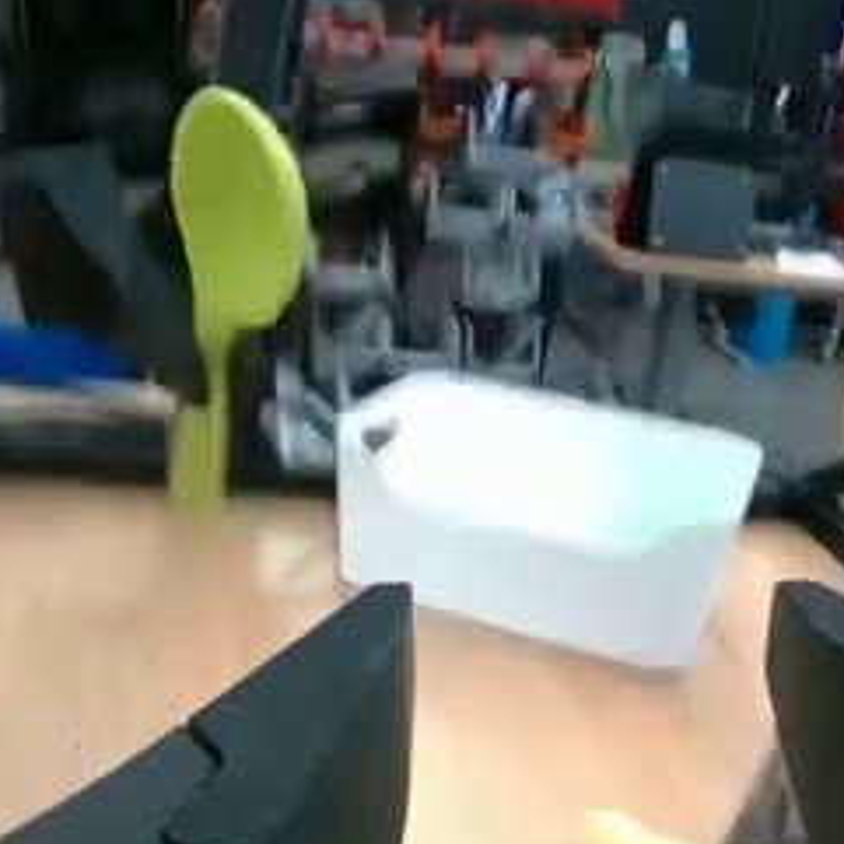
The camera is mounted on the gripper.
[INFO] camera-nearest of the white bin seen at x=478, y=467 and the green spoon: the green spoon
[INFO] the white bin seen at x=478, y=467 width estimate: 18.4 cm
